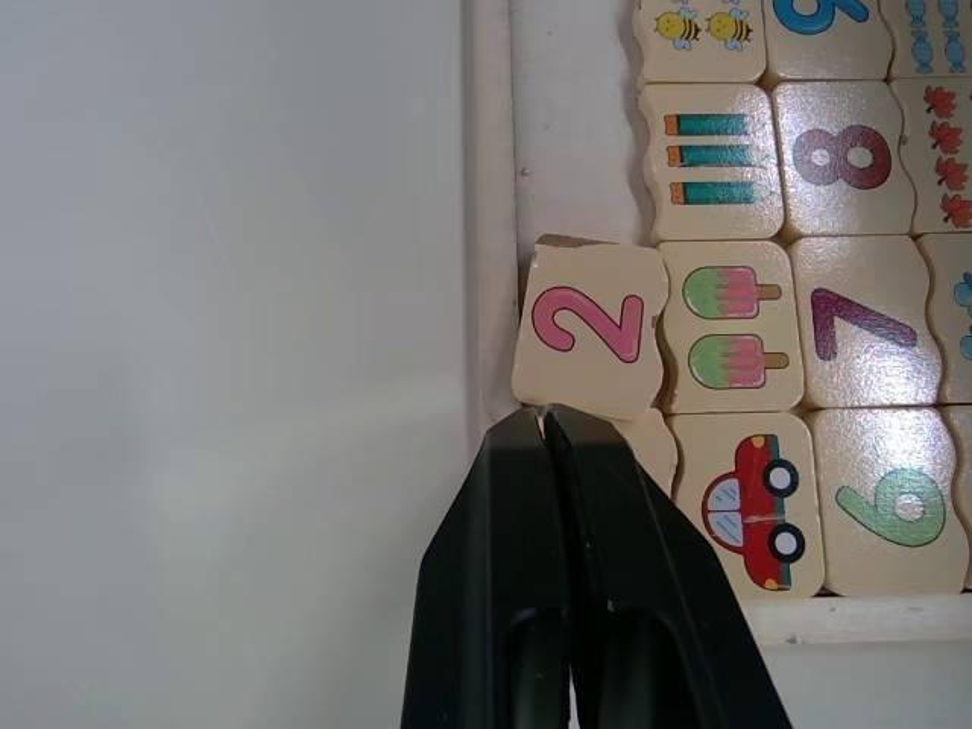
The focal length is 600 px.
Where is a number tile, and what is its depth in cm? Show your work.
Pixel: (896, 539)
Opposite edges: (880, 410), (900, 595)
Span in the image = √((900 - 880)² + (595 - 410)²) = 186 px
Actual span ≈ 3.4 cm
Distance from the camera = focal length · actual span / span in the image = 600 · 3.4 / 186 = 11.0 cm
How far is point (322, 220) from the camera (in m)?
0.125
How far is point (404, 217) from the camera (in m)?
0.126
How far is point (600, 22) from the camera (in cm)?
13.3
